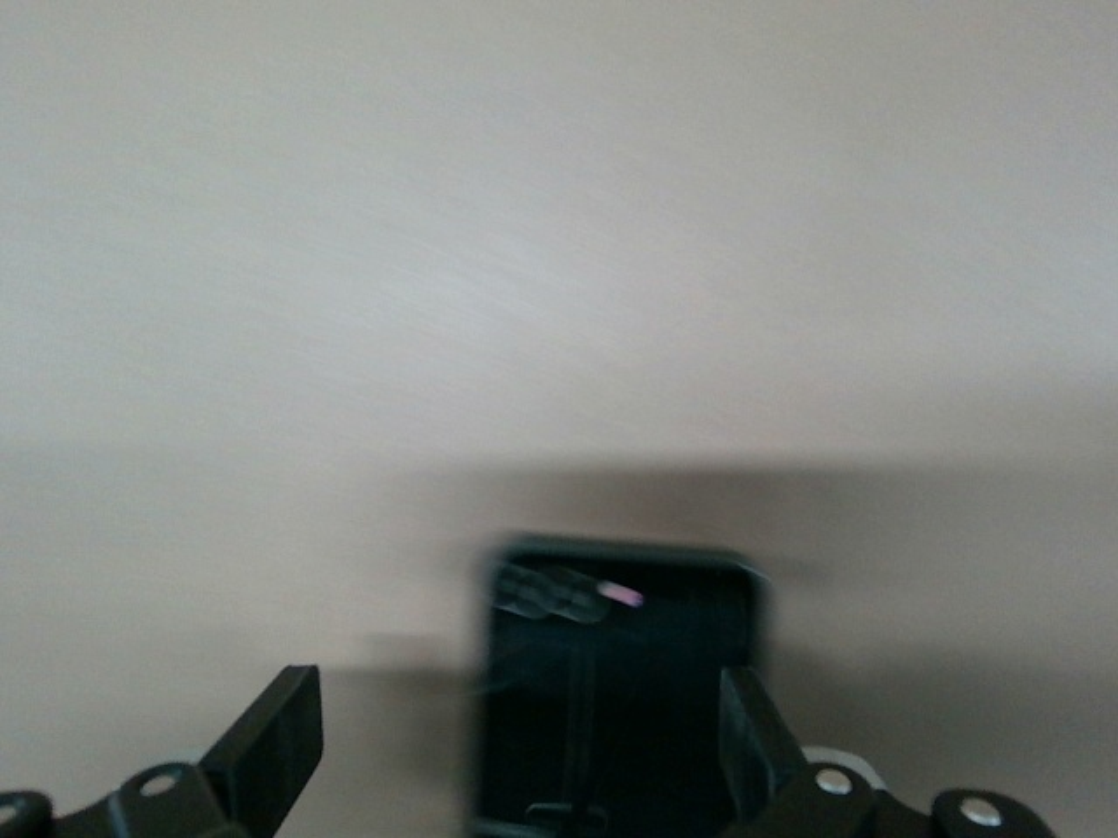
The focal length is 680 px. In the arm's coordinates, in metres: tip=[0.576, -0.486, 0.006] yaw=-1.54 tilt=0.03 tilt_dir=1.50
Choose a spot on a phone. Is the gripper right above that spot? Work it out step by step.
Phone: pixel (612, 638)
Going straight down, the gripper lands at: (524, 671)
Error right in the image ≈ 0.022 m
Error up in the image ≈ 0.009 m
Image right, in the arm's axes = (cos(yaw), sin(yaw)) = (cos(-1.54), sin(-1.54)) = (0.031, -1.000)
Image up, in the arm's axes = (-sin(yaw), cos(yaw)) = (1.000, 0.031)
Move = error right · image right + error up · image up = 0.022 · (0.031, -1.000) + 0.009 · (1.000, 0.031) = (0.010, -0.022) m
New position = tip + move = (0.576, -0.486) + (0.010, -0.022) = (0.586, -0.508) m
Length of the move = √(0.010² + (-0.022)²) = 0.024 m
Lined up (within 0.02 m)? 0.024 ≥ 0.02, so no
